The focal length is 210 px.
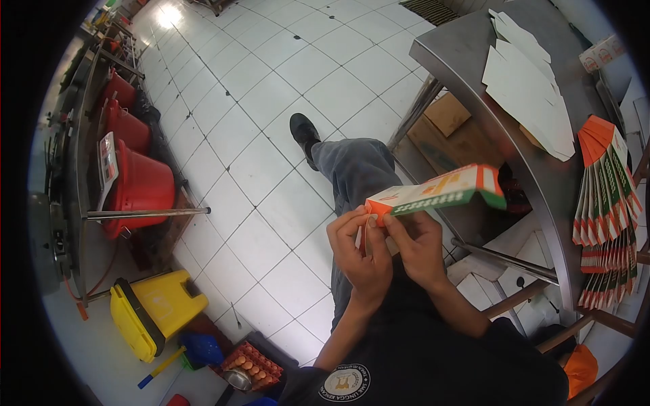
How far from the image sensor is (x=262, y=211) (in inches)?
40.35

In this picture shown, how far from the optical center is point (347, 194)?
40.2 centimetres

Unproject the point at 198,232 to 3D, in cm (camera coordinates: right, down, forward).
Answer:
(-93.8, 19.2, 104.3)

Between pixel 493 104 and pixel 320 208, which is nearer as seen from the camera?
pixel 493 104

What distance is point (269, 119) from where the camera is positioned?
1.032 meters

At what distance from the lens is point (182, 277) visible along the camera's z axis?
100.1cm

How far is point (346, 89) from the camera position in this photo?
1.046 metres

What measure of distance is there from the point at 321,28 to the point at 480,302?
1.866 meters

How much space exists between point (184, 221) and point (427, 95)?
1.218 m

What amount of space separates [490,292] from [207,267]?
5.252 feet

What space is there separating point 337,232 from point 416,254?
106 millimetres

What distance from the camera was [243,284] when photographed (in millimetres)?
1039

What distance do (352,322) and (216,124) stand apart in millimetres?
1307

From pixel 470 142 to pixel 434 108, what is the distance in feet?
0.585

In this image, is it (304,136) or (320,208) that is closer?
(304,136)

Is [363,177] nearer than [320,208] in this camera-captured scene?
Yes

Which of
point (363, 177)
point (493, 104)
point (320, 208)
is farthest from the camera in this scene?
point (320, 208)

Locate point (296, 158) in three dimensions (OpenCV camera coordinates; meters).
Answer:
(-0.265, -0.221, 1.023)

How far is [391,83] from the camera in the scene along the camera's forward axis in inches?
41.41

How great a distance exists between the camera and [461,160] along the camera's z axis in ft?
2.115

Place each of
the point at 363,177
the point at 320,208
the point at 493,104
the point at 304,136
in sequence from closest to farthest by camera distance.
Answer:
the point at 493,104 → the point at 363,177 → the point at 304,136 → the point at 320,208

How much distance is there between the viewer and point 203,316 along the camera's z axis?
1036 mm

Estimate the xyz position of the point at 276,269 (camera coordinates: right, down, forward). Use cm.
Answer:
(-38.3, 36.4, 102.6)
